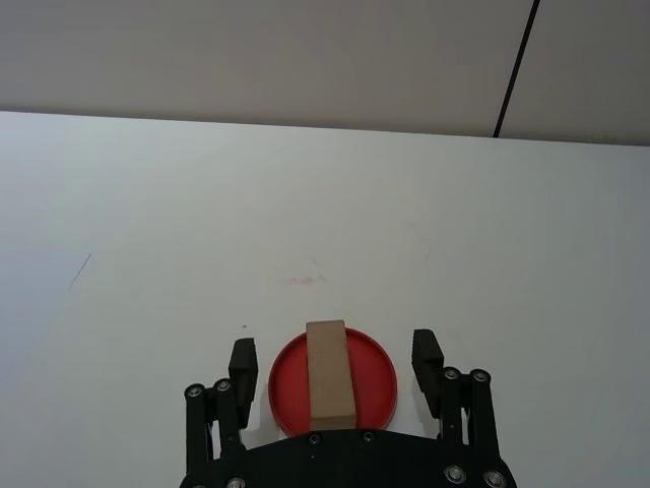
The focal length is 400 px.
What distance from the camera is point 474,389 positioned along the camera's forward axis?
0.488ft

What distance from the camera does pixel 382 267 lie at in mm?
283

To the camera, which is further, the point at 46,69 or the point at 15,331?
the point at 46,69

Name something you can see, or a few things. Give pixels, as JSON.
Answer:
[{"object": "stamp", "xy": [330, 375]}]

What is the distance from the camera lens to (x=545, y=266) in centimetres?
28.0

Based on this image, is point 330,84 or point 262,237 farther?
point 330,84

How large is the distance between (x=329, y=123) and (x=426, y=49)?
111 mm

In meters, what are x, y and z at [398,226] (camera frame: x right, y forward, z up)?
(0.059, 0.308, 0.014)

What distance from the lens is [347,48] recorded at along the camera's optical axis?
337 millimetres

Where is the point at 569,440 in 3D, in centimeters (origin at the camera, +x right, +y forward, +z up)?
(12.8, 20.5, -10.2)

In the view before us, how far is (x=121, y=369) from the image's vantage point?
234 mm

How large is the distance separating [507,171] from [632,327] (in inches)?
6.01

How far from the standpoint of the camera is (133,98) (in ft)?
1.323

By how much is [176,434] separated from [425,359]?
0.455 feet

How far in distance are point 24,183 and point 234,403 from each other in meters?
0.323

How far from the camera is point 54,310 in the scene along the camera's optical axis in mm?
261

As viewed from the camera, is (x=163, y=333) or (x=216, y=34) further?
(x=216, y=34)

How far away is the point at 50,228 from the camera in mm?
310
